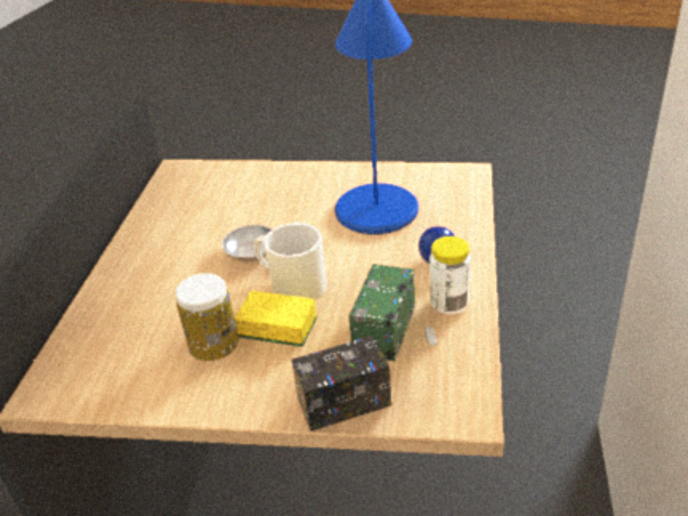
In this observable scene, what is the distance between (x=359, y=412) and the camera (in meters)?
1.01

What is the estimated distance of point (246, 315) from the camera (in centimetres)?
113.3

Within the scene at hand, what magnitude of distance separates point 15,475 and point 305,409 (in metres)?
0.47

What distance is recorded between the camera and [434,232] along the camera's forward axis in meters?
1.22

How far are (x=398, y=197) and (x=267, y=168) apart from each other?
30.9 cm

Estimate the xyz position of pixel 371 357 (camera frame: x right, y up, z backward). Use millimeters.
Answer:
(36, -131, -989)

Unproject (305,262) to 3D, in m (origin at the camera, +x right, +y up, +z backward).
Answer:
(-0.058, -0.007, -1.154)

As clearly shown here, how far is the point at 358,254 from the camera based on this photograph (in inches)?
51.03

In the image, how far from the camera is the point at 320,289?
1.21 metres

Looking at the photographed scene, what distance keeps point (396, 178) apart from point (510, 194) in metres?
1.46

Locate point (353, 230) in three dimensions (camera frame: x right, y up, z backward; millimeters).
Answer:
(18, 49, -1345)

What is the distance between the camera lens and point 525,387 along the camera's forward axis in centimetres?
206.9

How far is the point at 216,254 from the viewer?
132.6cm

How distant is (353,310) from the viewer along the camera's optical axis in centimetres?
106.4

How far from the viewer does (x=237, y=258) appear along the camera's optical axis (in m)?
1.28
